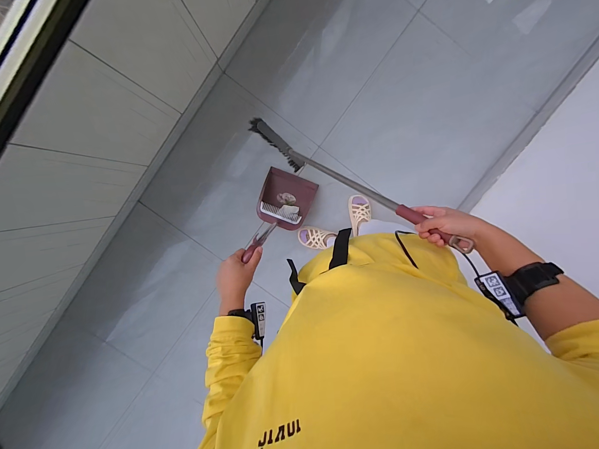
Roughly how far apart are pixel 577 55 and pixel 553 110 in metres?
0.451

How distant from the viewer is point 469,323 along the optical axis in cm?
22.8

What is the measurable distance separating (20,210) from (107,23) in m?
0.702

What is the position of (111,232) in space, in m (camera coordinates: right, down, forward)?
(-1.053, 0.047, 1.425)

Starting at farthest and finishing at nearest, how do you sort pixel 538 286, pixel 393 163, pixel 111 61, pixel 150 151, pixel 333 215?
pixel 393 163 → pixel 333 215 → pixel 150 151 → pixel 111 61 → pixel 538 286

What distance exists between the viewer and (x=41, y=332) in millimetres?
1438

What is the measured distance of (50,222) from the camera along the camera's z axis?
1071mm

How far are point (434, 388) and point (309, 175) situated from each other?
1.292 metres

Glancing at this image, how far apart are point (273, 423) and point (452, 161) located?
1740 mm

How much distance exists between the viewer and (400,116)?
1657 millimetres

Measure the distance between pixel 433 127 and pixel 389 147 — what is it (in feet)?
0.916

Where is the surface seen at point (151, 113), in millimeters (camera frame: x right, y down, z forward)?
(-619, -461, 1062)

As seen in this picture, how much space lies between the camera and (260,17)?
4.340 ft

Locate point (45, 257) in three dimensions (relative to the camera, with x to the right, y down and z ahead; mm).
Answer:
(-1164, 152, 1166)

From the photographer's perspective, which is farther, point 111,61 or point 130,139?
point 130,139

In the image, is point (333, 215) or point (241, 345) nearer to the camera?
point (241, 345)

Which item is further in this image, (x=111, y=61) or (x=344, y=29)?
(x=344, y=29)

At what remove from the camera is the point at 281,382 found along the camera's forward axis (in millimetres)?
264

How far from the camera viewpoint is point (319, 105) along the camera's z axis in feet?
6.638

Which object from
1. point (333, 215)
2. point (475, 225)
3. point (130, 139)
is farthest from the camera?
point (333, 215)

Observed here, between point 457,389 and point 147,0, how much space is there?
3.669ft

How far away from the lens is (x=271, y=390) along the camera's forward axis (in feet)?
0.867

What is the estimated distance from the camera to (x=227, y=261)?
1.774 feet
